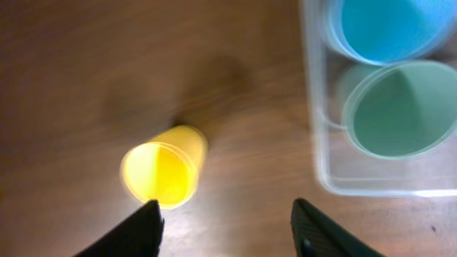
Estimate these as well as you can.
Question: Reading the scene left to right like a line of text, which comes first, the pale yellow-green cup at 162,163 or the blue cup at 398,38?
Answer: the pale yellow-green cup

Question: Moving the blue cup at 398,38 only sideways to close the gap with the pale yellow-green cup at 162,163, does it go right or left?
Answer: left

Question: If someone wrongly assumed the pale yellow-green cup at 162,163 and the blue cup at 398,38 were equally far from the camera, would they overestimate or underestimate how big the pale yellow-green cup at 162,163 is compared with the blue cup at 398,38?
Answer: underestimate

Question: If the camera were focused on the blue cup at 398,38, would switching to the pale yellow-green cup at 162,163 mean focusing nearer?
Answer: no

